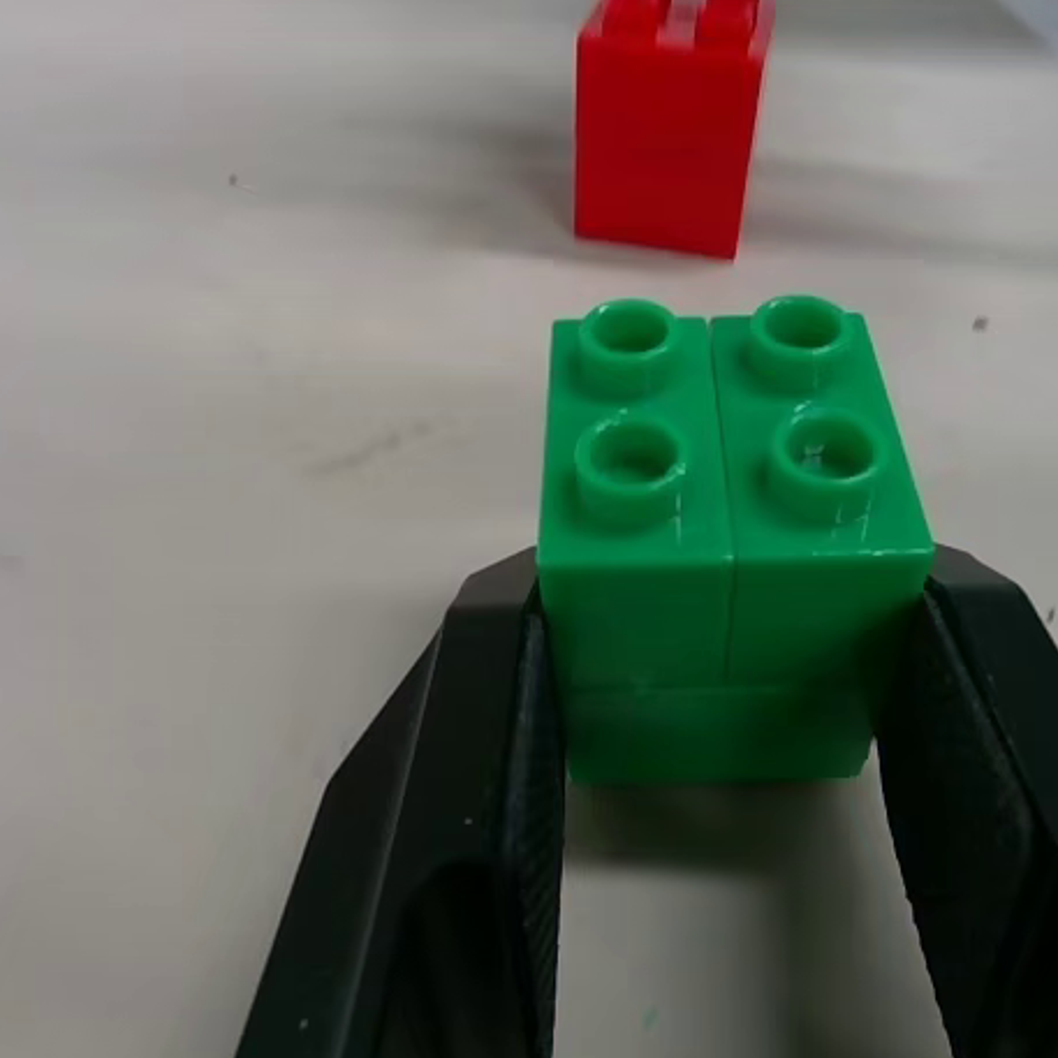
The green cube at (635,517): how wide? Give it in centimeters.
1.6cm
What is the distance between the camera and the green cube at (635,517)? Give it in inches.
3.0in
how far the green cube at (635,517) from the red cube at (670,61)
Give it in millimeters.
111mm
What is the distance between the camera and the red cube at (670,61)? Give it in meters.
0.156m
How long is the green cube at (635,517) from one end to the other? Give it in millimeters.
39mm
